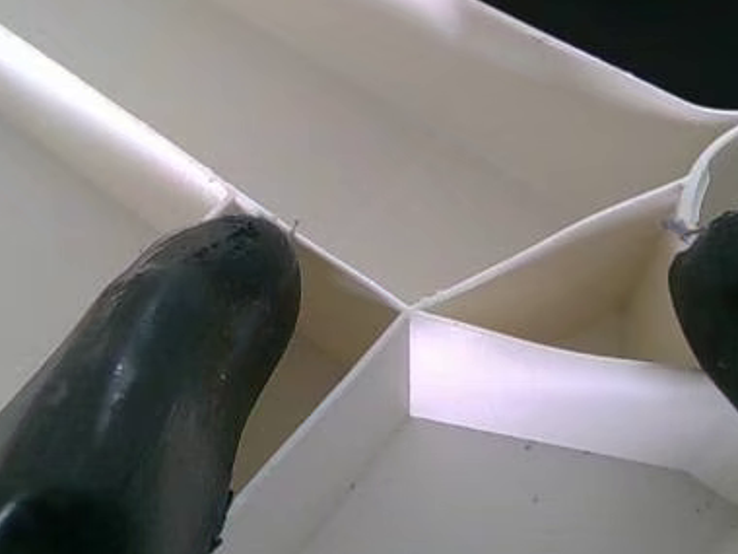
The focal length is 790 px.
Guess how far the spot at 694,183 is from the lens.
11.0 cm
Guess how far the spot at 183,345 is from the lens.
7.2 cm
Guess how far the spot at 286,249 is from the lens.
10.2 cm
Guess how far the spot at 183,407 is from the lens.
6.9 cm
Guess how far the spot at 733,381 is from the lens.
8.9 cm
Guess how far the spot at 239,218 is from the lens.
9.7 cm
